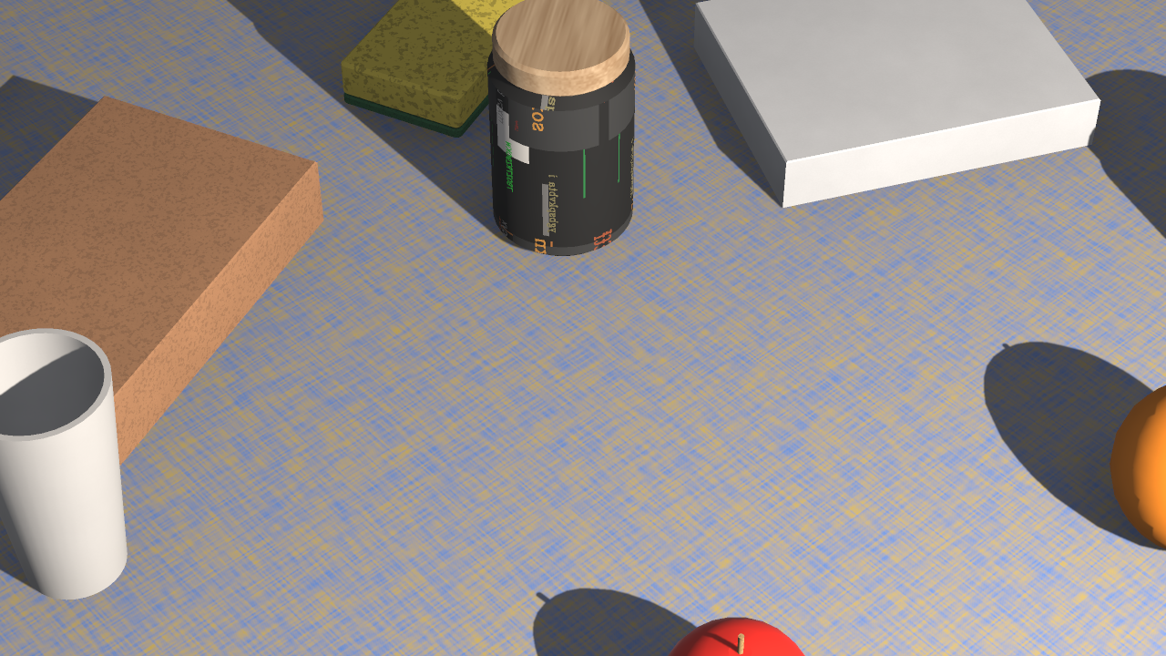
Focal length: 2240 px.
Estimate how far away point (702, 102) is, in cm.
124.4
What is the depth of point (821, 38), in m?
1.233
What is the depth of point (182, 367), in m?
1.078
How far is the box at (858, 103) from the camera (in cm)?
119.8
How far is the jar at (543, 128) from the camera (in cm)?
111.2
